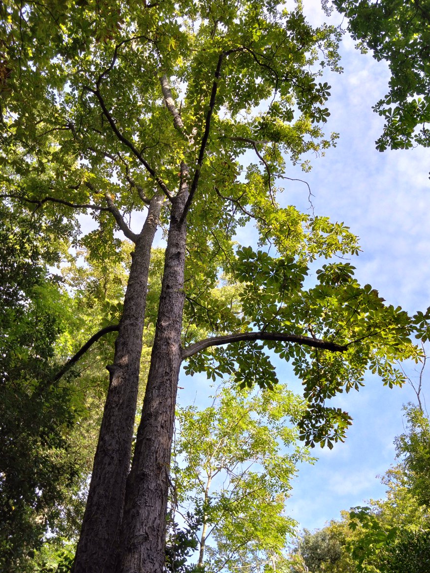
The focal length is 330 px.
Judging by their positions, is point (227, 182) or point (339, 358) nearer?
point (339, 358)

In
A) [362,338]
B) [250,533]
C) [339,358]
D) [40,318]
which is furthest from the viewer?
[250,533]

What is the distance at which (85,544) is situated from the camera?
2.50 m

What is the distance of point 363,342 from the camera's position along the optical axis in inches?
118

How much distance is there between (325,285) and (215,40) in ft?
10.1

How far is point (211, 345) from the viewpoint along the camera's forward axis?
3.13m

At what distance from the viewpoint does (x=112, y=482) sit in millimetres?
2822

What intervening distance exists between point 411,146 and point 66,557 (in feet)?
21.2

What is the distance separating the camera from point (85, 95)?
16.9 ft

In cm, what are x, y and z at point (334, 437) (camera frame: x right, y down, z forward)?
(112, 142, 312)

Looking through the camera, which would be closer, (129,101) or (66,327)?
(129,101)

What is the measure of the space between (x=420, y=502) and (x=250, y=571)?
6.59 m

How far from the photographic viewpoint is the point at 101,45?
541 cm

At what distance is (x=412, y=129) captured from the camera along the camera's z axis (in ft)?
13.2

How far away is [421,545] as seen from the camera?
5.52 metres

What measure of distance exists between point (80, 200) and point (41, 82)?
90.5 inches

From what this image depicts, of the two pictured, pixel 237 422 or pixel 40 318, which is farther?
pixel 237 422

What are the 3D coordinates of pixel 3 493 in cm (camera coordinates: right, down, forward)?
(-281, 276, 446)

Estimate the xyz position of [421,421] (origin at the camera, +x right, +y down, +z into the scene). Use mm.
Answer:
(5911, 3855, 9467)

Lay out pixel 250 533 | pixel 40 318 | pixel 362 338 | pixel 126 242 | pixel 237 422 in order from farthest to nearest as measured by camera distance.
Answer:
pixel 126 242 → pixel 237 422 → pixel 250 533 → pixel 40 318 → pixel 362 338

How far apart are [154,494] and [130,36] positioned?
23.7 ft

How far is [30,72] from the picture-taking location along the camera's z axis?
3.49m

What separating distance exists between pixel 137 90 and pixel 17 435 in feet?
21.5
